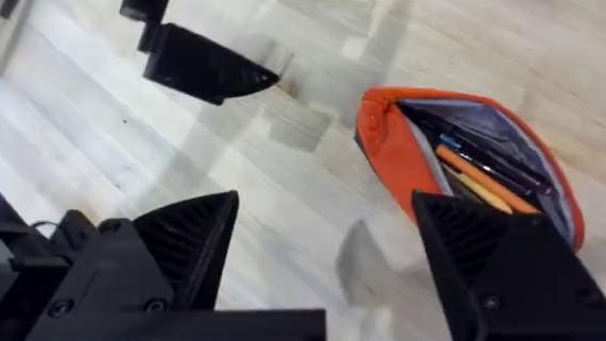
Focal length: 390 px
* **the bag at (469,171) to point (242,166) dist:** 0.256 m
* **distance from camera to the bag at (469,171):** 0.347 m
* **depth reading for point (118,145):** 0.541 m
